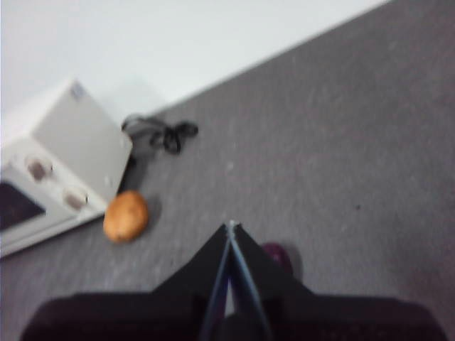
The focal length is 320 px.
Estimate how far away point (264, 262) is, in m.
0.096
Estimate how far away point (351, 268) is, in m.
0.317
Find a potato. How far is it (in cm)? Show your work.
Position in the image: (126, 217)
Endpoints: (126, 191), (126, 241)
Apparent size = 241 - 191 = 50 px
Real size ~ 8.0 cm
Depth = focal length * real size / apparent size = 320 * 8.0 / 50 = 51.2 cm
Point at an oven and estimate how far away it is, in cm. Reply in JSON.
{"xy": [57, 163], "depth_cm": 47.7}
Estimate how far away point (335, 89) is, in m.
0.550
